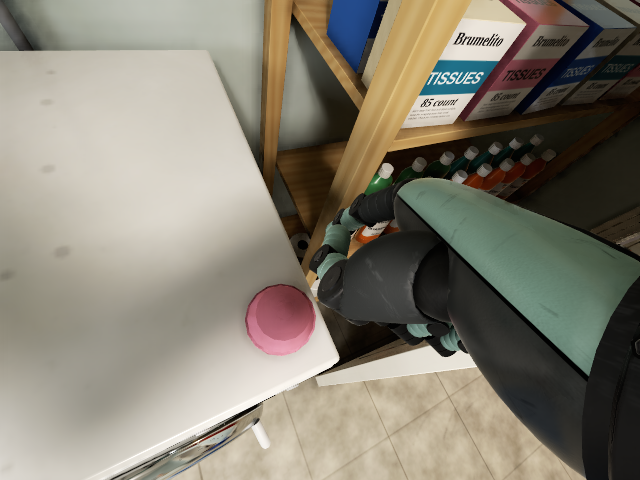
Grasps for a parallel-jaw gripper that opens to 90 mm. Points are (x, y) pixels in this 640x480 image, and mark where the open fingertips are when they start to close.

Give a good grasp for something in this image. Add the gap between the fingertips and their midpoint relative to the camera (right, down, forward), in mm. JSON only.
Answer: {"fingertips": [[237, 302], [322, 337]], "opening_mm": 87, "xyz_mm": [-37, 75, 258]}

